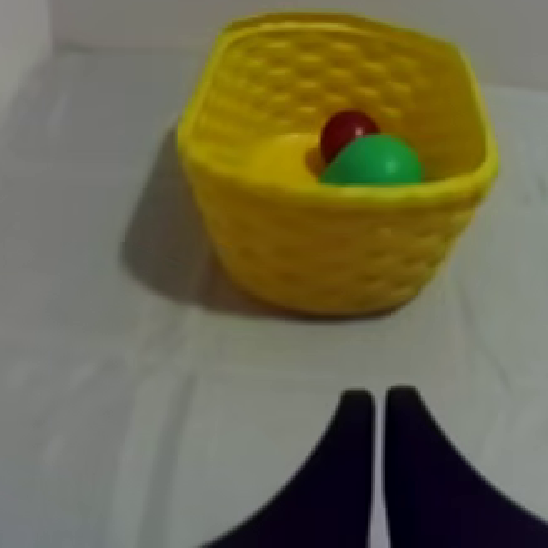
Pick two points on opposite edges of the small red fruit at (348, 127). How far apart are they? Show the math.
Physical size ≈ 4.2 cm
Opposite edges: (321, 145), (367, 116)
Size in pixels = sqrt((367 - 321)^2 + (145 - 116)^2) = 54 px
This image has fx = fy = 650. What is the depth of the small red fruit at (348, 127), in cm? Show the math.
Depth = focal length * physical size / size in pixels = 650 * 4.2 / 54 = 50.6 cm
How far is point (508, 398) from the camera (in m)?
0.366
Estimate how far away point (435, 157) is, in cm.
45.7
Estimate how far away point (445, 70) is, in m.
0.467
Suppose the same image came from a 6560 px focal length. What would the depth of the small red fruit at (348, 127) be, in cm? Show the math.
Depth = focal length * physical size / size in pixels = 6560 * 4.2 / 54 = 510.2 cm
